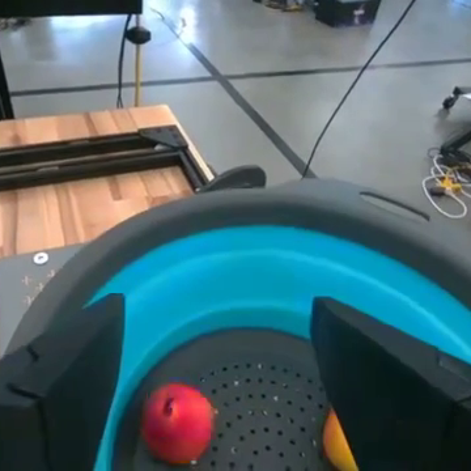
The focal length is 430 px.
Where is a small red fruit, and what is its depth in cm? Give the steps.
Pixel: (178, 421)
Edges: (141, 419), (211, 427)
Span in pixels = sqrt((211 - 141)**2 + (427 - 419)**2) = 70 px
Real span ~ 3.1 cm
Distance = focal length * real span / span in pixels = 430 * 3.1 / 70 = 19.0 cm
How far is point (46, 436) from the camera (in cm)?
6.1
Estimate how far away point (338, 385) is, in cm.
9.1
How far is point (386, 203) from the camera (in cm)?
21.0
